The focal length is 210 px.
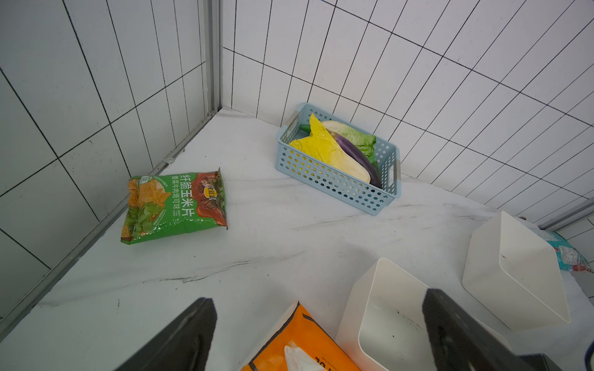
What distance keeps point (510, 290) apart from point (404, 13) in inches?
21.80

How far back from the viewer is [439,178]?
26.92 inches

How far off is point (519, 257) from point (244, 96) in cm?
82.8

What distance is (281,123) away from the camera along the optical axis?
0.62 meters

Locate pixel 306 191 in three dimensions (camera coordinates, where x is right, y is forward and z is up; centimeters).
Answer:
(-0.1, 48.2, -1.1)

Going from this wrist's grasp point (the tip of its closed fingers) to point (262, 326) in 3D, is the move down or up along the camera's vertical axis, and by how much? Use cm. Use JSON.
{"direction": "down", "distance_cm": 13.5}

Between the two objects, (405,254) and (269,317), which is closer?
(269,317)

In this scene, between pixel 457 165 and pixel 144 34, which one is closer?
pixel 144 34

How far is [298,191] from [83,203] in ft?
1.17

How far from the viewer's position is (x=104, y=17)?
0.27m

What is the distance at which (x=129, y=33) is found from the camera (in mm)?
304

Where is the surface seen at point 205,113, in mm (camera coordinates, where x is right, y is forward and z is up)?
(-287, 589, 195)

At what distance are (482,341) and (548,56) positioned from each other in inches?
27.03

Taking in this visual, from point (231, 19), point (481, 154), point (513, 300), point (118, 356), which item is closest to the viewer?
point (118, 356)

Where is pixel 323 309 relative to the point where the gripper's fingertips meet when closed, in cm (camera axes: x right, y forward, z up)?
(2.6, 23.8, -13.3)

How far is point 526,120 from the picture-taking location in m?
0.54

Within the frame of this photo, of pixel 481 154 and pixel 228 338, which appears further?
pixel 481 154

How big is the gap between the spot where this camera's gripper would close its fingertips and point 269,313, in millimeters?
251

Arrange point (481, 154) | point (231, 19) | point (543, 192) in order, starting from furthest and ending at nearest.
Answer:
point (543, 192), point (481, 154), point (231, 19)

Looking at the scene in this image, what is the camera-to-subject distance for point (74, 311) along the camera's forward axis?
245mm

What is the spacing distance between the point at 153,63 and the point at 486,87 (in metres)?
0.72

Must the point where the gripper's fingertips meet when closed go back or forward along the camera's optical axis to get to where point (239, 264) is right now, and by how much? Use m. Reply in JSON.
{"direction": "forward", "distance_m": 0.240}

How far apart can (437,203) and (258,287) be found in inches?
22.05

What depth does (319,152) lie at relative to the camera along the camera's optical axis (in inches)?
17.63

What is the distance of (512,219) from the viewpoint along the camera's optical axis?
1.640ft

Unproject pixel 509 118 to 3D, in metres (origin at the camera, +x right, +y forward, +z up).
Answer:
(0.527, 0.544, 0.167)

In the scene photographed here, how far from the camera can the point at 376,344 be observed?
325mm
